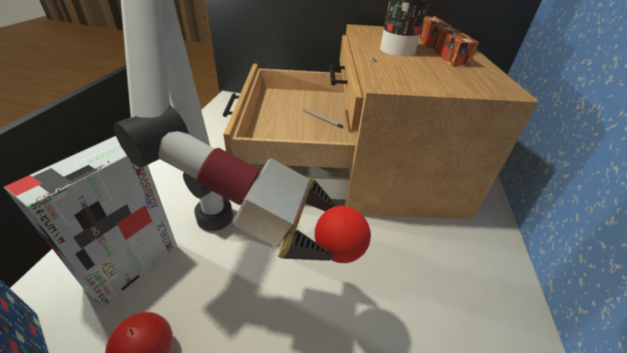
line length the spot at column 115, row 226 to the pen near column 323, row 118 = 491 millimetres.
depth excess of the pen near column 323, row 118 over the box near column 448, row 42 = 139 millimetres.
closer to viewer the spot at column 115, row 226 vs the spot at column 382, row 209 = The spot at column 115, row 226.
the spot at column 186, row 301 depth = 510 millimetres.
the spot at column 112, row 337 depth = 398 millimetres.
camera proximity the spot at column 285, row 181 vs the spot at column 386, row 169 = The spot at column 285, row 181.
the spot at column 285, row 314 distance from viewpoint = 503 millimetres.
